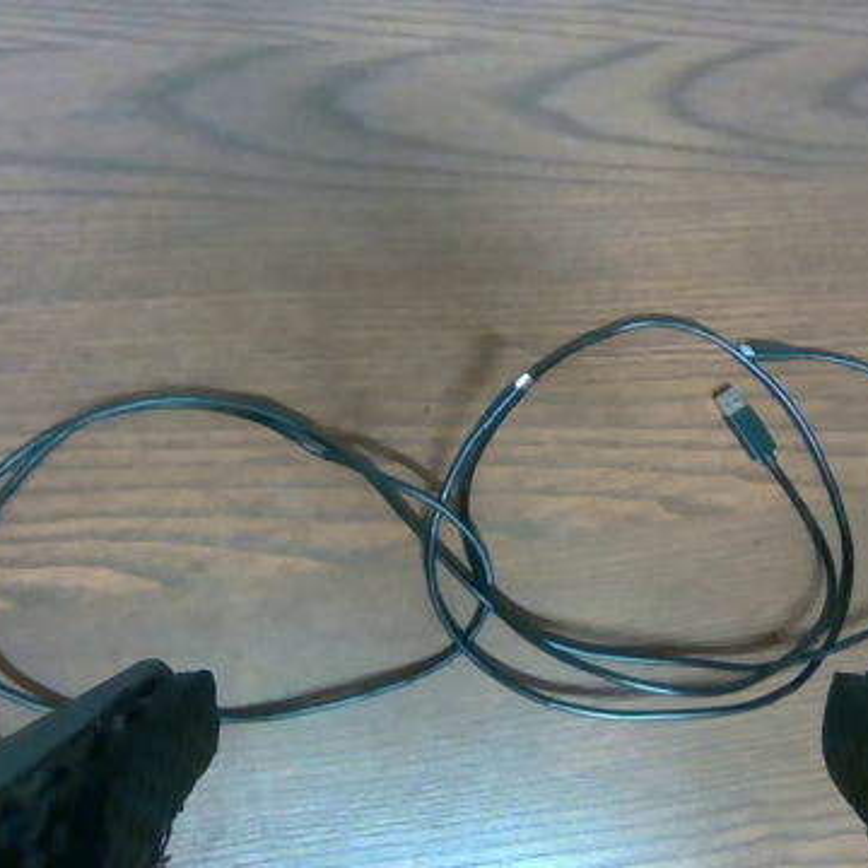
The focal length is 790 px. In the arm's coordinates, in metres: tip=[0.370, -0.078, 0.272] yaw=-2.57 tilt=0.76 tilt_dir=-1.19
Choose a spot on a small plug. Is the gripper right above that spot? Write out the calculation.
Small plug: at (746, 423)
Spot straight below the gripper: (411, 680)
Error right in the image ≈ 0.169 m
Error up in the image ≈ 0.131 m
Image right, in the arm's axes = (cos(yaw), sin(yaw)) = (cos(-2.57), sin(-2.57)) = (-0.841, -0.541)
Image up, in the arm's axes = (-sin(yaw), cos(yaw)) = (0.541, -0.841)
Move = error right * image right + error up * image up = 0.169 * (-0.841, -0.541) + 0.131 * (0.541, -0.841) = (-0.071, -0.202) m
Goal = tip + move = (0.370, -0.078) + (-0.071, -0.202) = (0.299, -0.280) m
Distance to move = sqrt((-0.071)^2 + (-0.202)^2) = 0.214 m
Lined up (within 0.02 m)? 0.214 >= 0.02, so no
